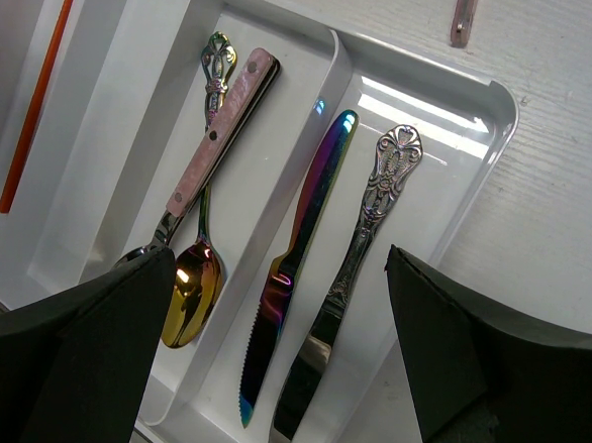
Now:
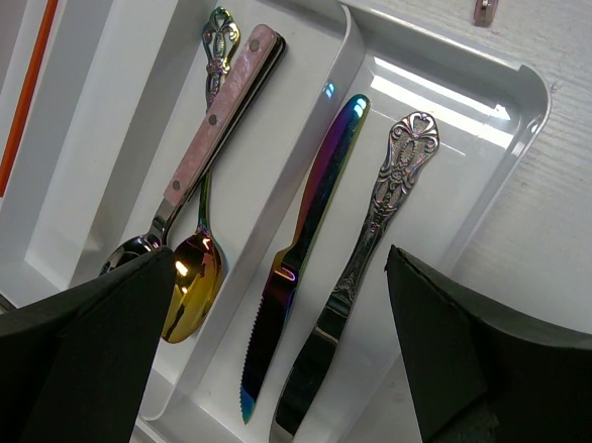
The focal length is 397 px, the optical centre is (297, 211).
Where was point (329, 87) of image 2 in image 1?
[320, 104]
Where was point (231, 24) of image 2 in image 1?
[229, 47]
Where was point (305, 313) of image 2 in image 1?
[301, 316]
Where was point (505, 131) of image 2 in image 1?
[481, 142]
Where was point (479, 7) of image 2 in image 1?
[454, 30]
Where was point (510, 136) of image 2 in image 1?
[486, 146]
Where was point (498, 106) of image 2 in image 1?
[475, 119]
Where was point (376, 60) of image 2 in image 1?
[363, 78]
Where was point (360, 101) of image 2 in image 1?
[349, 116]
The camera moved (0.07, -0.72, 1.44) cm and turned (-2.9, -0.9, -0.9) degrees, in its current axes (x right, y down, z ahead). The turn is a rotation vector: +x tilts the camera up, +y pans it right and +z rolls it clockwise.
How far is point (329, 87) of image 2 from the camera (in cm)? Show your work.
In image 1: (320, 104)
Lens distortion: small
With the camera's turn undone = (320, 104) rotated by (2.9, 0.9, 0.9) degrees = (329, 82)
Parallax in y = 82 - 87 = -5 px, too small to triangulate
Depth ≈ 19.6 cm
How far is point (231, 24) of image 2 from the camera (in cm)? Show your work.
In image 1: (229, 47)
Lens distortion: small
With the camera's turn undone = (229, 47) rotated by (2.9, 0.9, 0.9) degrees = (237, 22)
Parallax in x = 237 - 231 = 6 px, too small to triangulate
Depth ≈ 23.9 cm
